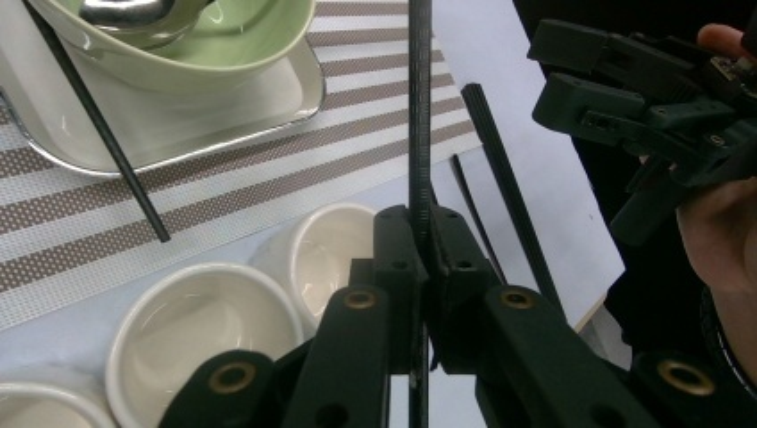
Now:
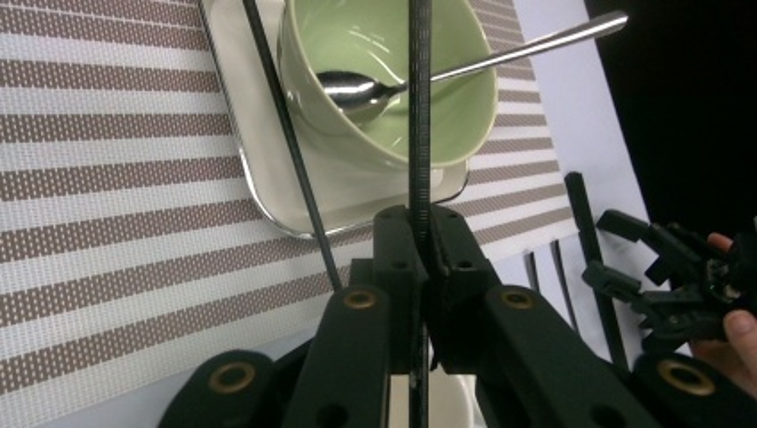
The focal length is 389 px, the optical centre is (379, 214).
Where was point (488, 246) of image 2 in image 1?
[365, 172]
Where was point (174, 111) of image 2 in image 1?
out of view
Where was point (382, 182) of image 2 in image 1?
[225, 112]
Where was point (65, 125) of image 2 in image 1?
out of view
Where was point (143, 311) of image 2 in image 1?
out of view
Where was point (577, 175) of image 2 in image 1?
[476, 87]
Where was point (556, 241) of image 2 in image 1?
[454, 156]
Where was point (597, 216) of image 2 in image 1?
[503, 127]
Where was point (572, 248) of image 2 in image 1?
[476, 162]
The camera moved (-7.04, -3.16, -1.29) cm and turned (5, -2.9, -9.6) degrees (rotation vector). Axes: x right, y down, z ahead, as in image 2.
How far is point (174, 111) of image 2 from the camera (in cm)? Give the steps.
In image 1: out of view, so can't triangulate
Depth by eye: about 18.3 cm
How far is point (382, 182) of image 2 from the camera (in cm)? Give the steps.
In image 1: (225, 112)
Lens distortion: small
With the camera's turn undone = (225, 112) rotated by (-5, 2.9, 9.6) degrees = (266, 127)
Parallax in x = 266 - 382 = -116 px
Pixels from centre = 266 - 379 = -113 px
Depth = (focal length * move right - pixels from centre * move ahead) / parallax = (389 * (-7.04) - (-113) * (-1.29)) / (-116) = (-2738.56 - 145.77) / (-116) = -2884.33 / (-116) = 24.9 cm
